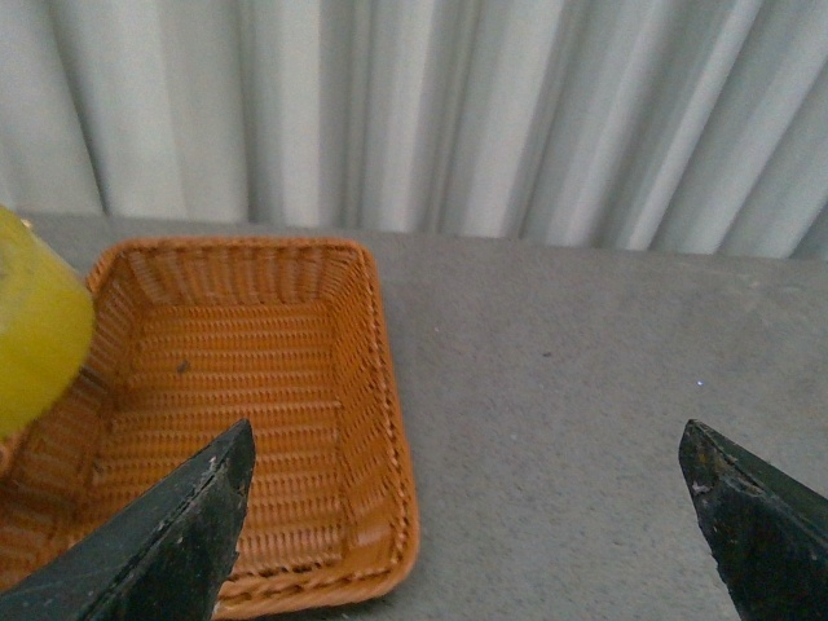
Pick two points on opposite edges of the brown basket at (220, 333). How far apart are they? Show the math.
Real size ≈ 23.1 cm
Edges: (30, 428), (401, 428)
Size in pixels = 401 - 30 = 371 px
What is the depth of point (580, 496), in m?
0.394
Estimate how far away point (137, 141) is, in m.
0.581
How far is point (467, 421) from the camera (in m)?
0.440
